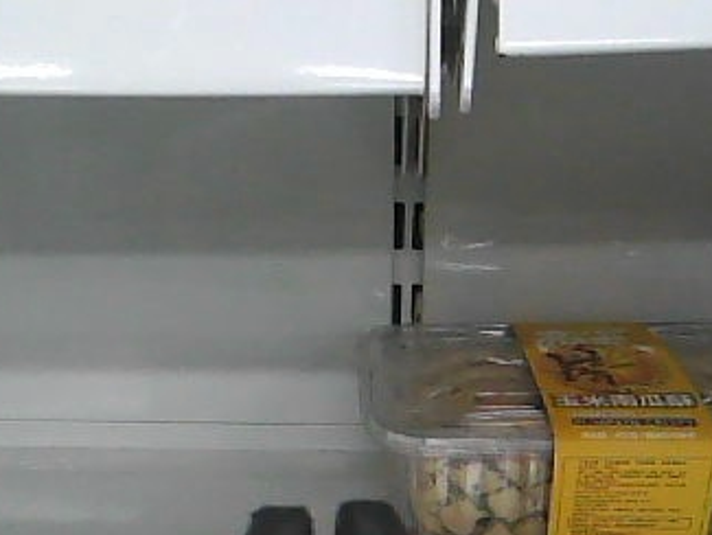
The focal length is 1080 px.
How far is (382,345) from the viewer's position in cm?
60.5

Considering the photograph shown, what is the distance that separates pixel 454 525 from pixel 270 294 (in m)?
0.19

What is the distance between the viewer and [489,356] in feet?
1.90

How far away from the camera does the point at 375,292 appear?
0.64m

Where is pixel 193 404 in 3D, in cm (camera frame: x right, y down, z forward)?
(-9.9, 8.4, 66.1)

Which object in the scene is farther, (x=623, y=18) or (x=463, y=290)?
(x=463, y=290)

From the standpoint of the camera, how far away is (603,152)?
61.2 cm

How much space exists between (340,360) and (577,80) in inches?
8.26

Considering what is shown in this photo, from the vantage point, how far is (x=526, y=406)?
0.52 metres

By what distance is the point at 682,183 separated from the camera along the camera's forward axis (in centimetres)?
61.6

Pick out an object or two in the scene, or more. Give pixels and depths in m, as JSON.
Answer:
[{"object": "yellow label", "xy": [614, 450], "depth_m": 0.484}]

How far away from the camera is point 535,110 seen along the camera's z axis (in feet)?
1.99

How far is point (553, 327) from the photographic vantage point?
2.029ft

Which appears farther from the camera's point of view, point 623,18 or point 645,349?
point 645,349

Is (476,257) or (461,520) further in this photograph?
(476,257)

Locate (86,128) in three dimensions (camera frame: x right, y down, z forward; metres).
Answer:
(-0.152, -0.079, 0.616)

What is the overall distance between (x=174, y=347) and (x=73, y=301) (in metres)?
0.07

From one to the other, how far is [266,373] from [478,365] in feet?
0.48
